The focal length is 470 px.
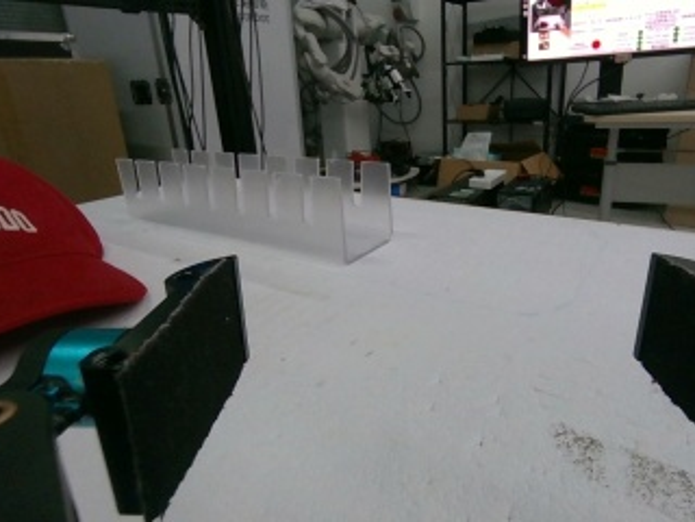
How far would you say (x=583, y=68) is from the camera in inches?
105.65

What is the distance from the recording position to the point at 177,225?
0.483 meters

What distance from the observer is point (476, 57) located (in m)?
2.889

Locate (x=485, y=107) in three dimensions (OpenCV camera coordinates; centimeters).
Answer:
(89.9, -99.6, 299.3)

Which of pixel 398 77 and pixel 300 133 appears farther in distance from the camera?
pixel 398 77

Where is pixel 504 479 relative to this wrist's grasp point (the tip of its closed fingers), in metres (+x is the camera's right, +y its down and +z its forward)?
(0.036, 0.070, 0.049)

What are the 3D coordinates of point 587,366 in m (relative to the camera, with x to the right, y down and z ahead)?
(0.114, 0.050, 0.214)

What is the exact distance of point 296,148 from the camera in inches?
99.74

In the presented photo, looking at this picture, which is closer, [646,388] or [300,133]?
[646,388]

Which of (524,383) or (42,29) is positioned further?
(42,29)

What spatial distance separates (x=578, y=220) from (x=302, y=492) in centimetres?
35.0

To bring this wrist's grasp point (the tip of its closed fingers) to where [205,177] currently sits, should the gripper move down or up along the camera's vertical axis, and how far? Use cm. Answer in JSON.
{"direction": "up", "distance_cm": 8.0}

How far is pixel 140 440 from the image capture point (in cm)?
6.8

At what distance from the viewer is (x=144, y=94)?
2148 millimetres

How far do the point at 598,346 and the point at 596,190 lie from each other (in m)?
2.751

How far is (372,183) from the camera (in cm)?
39.7

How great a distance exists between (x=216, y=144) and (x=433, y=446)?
1557 millimetres

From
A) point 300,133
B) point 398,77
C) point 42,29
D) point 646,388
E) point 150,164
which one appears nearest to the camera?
point 646,388

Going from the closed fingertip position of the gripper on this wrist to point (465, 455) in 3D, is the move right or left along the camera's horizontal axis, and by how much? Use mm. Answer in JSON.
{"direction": "right", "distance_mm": 25}

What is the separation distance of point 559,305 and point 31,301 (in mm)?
298

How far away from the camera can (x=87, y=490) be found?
0.178 meters

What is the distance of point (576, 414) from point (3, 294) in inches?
11.66

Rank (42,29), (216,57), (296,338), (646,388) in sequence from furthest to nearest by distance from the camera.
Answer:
(42,29), (216,57), (296,338), (646,388)

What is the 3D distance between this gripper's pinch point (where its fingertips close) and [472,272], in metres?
0.226

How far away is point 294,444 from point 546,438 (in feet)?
0.322

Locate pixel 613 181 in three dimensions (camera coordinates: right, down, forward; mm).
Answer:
(993, -296, 1673)

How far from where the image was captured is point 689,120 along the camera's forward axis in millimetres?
1166
